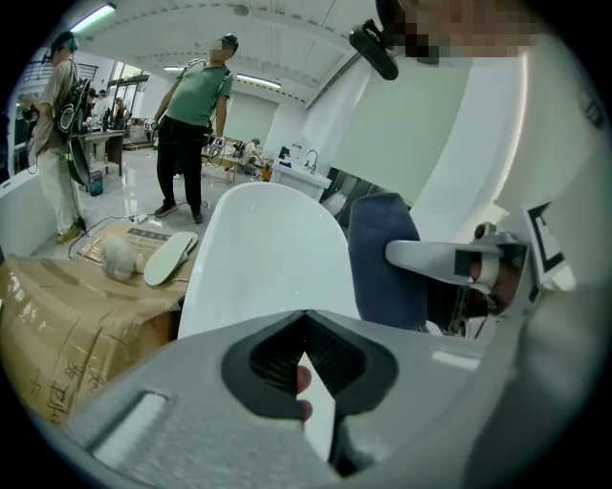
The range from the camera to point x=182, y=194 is 159.6 centimetres.
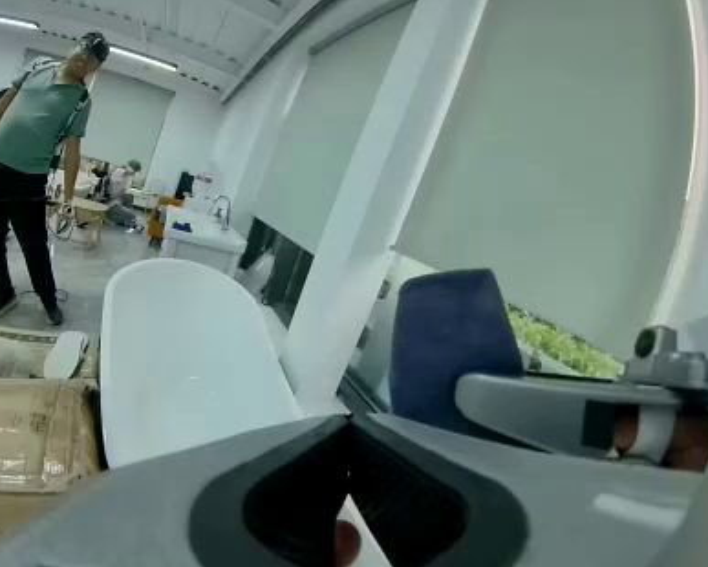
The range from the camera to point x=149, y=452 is 84.1 centimetres.
